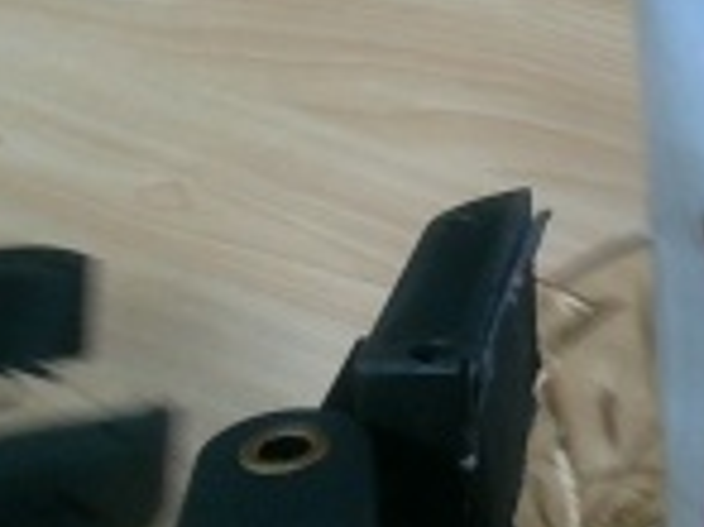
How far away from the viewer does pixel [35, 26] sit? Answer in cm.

I'd say 43.2 centimetres.

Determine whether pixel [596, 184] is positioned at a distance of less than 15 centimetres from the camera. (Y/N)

N.

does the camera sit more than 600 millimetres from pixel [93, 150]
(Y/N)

N.

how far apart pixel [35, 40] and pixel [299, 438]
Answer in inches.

I'd say 15.1 inches.

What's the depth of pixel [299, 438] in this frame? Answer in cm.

Around 7.1 centimetres.

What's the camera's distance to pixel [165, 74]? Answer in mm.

Depth: 394 millimetres.

